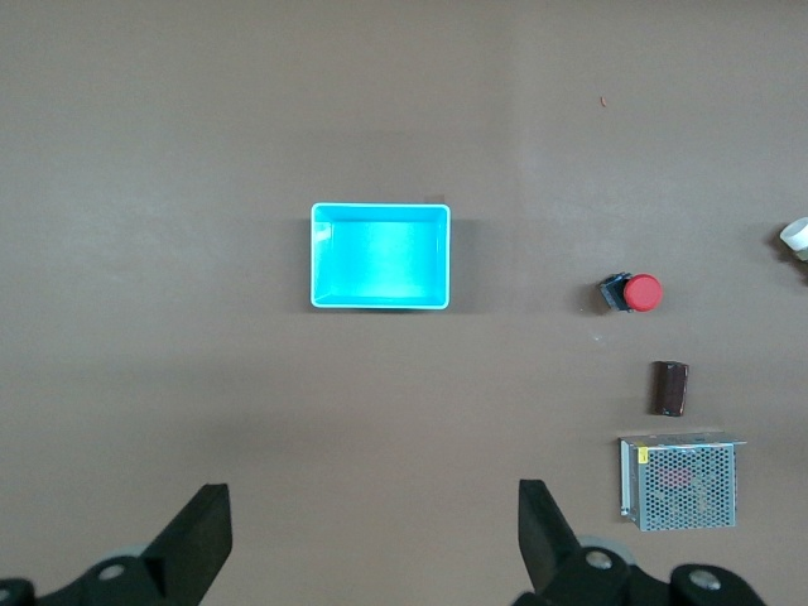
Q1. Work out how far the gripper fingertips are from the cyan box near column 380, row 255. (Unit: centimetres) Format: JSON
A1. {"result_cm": 43.6}

